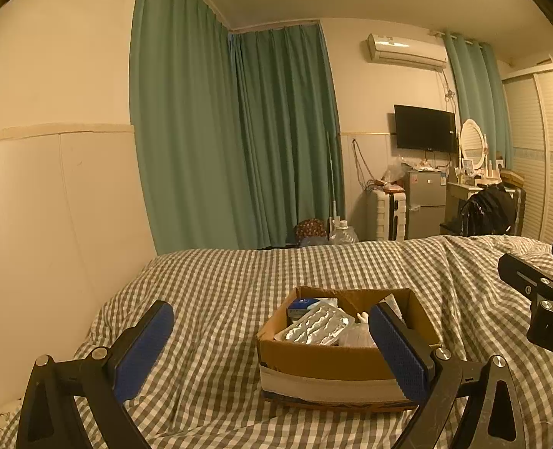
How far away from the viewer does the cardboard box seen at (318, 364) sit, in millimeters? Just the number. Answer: 213
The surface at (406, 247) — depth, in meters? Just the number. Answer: 0.617
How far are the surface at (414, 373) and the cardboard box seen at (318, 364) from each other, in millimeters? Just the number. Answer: 178
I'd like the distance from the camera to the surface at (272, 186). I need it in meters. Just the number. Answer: 2.295
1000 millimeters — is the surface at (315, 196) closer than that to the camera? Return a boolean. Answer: False
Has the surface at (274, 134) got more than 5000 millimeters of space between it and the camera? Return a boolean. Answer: False
